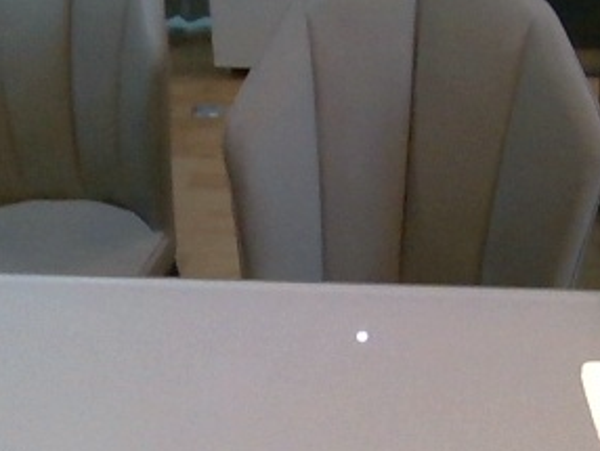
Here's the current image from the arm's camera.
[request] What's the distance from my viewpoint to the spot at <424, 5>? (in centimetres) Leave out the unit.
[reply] 102.9
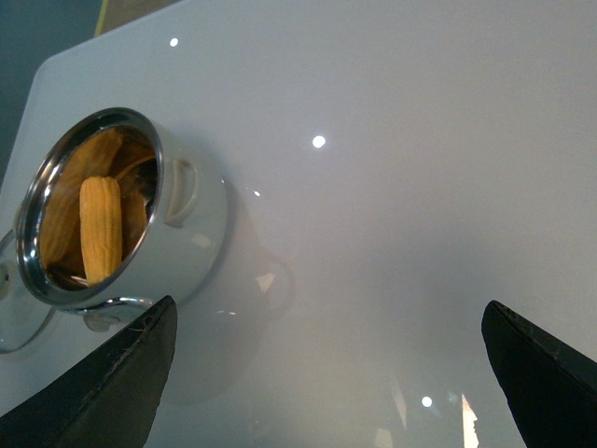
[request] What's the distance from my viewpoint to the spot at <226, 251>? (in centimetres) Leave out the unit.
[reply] 48.5
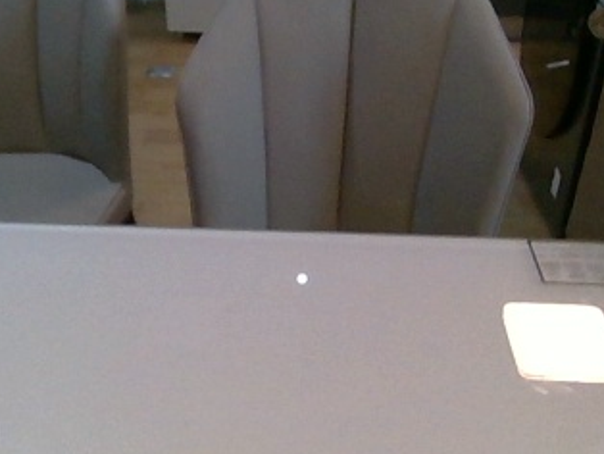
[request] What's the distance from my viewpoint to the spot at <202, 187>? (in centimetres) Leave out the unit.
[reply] 99.8
